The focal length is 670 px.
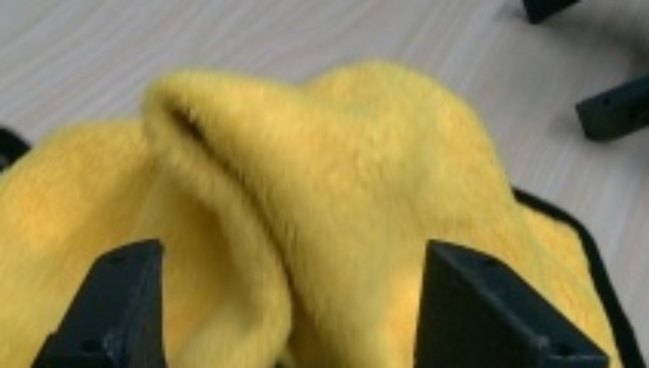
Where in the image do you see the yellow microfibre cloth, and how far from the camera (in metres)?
(322, 188), 0.168 metres

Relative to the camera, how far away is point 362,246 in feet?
0.569

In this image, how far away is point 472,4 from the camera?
1.229ft

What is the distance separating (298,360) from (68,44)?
0.570 ft

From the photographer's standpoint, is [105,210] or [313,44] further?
[313,44]

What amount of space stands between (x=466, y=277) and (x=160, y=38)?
234mm

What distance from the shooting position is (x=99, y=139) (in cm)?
21.2

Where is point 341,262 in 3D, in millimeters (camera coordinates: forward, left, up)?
(168, -4, -20)

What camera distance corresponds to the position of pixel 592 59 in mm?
363

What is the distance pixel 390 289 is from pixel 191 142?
0.216 feet

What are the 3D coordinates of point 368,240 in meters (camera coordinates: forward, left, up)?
(0.175, -0.011, -0.015)

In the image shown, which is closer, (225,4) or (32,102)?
(32,102)

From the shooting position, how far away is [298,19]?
1.071 feet

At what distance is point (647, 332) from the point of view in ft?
0.814

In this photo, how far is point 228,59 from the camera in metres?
0.294

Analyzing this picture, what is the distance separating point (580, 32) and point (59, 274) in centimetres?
30.4

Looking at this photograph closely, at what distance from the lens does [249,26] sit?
1.029ft

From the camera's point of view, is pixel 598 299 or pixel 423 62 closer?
pixel 598 299
